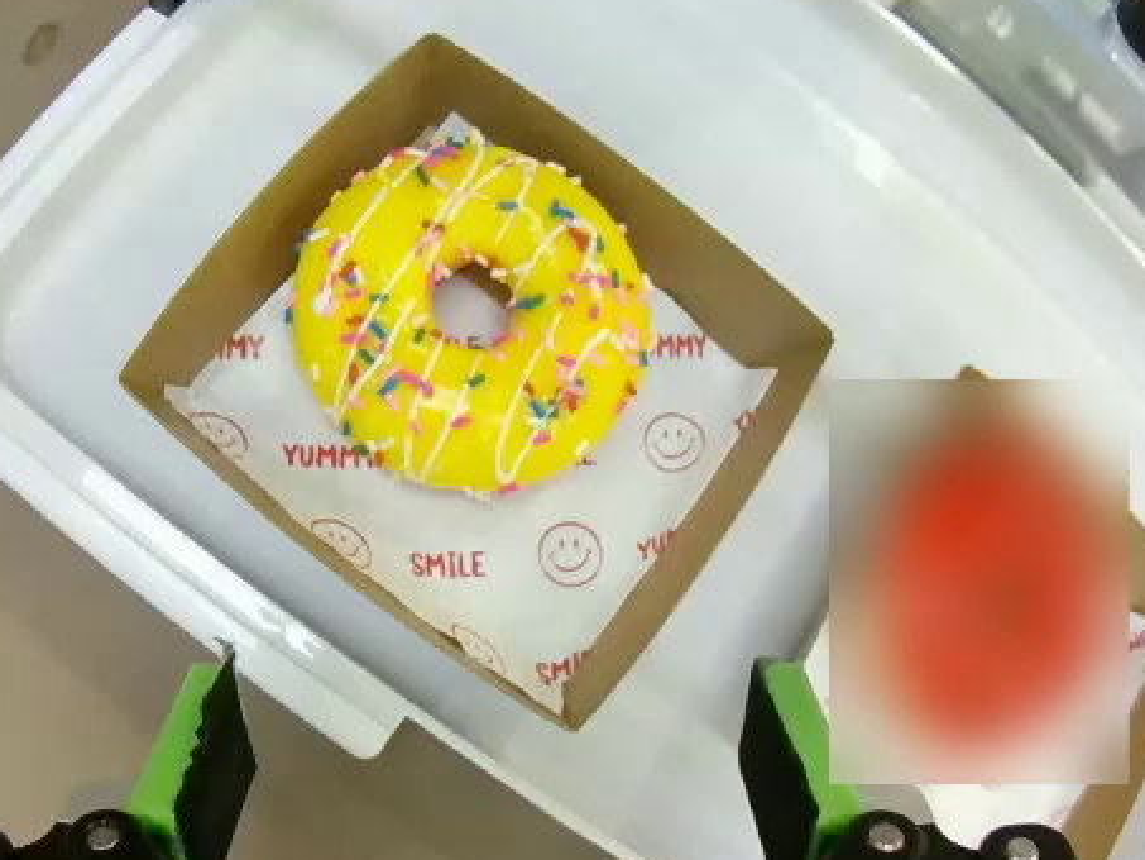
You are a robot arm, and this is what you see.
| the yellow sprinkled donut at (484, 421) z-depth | 216 millimeters. |
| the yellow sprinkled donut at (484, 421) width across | 89 millimeters. |
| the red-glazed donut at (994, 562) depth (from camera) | 230 millimeters. |
